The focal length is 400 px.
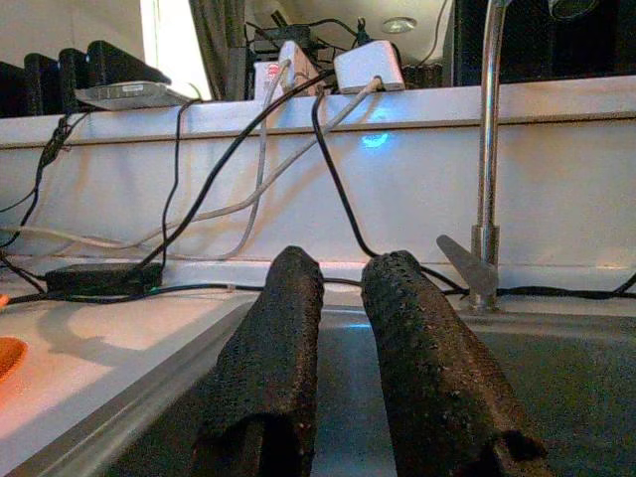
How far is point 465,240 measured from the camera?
0.45m

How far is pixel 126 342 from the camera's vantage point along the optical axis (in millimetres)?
359

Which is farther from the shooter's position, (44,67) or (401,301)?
(44,67)

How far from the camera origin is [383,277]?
92mm

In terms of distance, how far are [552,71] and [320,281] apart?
532 mm

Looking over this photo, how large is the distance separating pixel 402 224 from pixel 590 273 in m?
0.21

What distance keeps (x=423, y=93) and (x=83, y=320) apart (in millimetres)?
433

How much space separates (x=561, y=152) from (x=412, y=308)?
0.45 m

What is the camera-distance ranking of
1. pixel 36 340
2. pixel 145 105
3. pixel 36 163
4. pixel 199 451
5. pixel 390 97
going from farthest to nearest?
1. pixel 36 163
2. pixel 145 105
3. pixel 390 97
4. pixel 36 340
5. pixel 199 451

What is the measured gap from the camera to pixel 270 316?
72 millimetres

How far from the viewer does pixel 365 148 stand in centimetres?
46.7

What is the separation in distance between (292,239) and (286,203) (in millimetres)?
47

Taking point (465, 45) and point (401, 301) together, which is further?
point (465, 45)

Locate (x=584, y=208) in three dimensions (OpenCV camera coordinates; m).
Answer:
(0.295, -0.028, 0.436)

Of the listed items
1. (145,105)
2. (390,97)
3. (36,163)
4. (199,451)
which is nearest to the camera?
(199,451)

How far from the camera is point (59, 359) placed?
324mm

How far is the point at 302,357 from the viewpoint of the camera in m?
0.06

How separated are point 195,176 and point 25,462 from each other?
367 mm

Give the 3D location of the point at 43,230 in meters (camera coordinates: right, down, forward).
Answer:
(-0.388, -0.005, 0.565)

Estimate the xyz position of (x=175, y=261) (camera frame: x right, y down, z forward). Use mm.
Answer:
(-188, 38, 533)

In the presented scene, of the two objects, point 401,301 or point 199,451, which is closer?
point 199,451

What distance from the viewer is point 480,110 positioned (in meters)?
0.42

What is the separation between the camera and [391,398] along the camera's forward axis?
2.90 inches
